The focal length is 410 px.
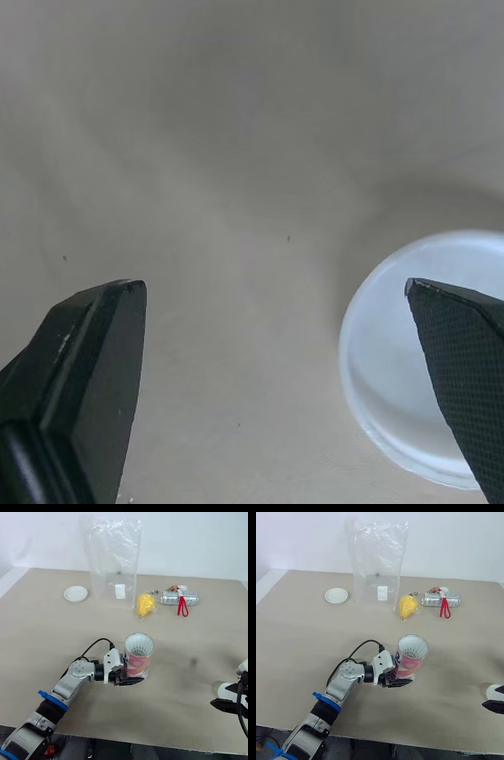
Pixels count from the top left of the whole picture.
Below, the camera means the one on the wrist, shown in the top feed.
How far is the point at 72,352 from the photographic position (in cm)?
6.2

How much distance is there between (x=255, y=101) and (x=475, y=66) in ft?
0.217

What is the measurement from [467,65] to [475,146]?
0.95 inches

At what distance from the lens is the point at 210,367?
0.129 m

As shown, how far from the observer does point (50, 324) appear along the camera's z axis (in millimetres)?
67

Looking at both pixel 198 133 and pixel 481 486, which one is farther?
pixel 198 133

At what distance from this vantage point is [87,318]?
69 millimetres

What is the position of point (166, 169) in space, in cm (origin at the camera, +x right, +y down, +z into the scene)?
(-2.8, -2.7, 13.3)

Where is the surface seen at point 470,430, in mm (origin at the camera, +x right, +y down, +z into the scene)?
(40, 33, 77)

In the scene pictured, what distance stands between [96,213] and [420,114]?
0.351ft

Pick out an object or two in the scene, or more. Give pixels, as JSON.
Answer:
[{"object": "lid", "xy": [390, 357]}]

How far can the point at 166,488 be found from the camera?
0.422 feet

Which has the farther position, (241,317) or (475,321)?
(241,317)

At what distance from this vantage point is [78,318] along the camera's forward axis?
0.225ft

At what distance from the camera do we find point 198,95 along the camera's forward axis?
0.432 ft

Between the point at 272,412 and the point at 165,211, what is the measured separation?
0.236 feet

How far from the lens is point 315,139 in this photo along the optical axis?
128 millimetres
